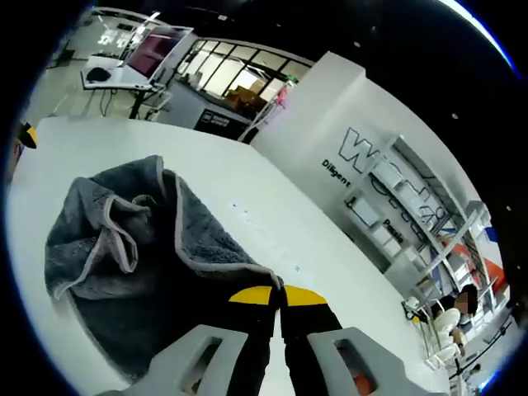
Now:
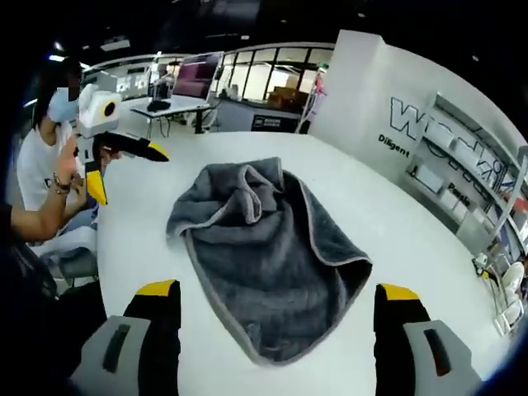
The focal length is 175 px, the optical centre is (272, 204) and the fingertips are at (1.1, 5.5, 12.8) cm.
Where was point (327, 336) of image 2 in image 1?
out of view
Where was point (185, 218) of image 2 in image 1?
[58, 273]
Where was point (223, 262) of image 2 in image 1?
[109, 325]
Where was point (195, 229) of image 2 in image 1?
[73, 287]
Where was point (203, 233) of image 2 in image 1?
[82, 290]
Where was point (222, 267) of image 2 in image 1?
[109, 332]
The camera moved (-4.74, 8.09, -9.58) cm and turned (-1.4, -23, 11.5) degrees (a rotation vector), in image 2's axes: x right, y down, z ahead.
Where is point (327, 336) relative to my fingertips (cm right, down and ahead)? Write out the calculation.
Same point in image 1: out of view, so can't triangulate
Depth by eye: about 17.3 cm
Right of the camera: about 7.2 cm
Down from the camera: about 17.3 cm
Offset = (right, down, depth) - fingertips = (7.2, 17.3, 17.3) - (1.1, 5.5, 12.8) = (6.1, 11.8, 4.5) cm
Between the fingers? no
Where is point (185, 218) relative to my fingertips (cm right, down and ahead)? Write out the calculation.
Same point in image 1: (58, 273)
Lens distortion: too large to triangulate
Depth by eye: about 23.5 cm
Right of the camera: about -13.0 cm
Down from the camera: about 2.0 cm
Offset = (right, down, depth) - fingertips = (-13.0, 2.0, 23.5) - (1.1, 5.5, 12.8) = (-14.1, -3.5, 10.7) cm
Between the fingers? no
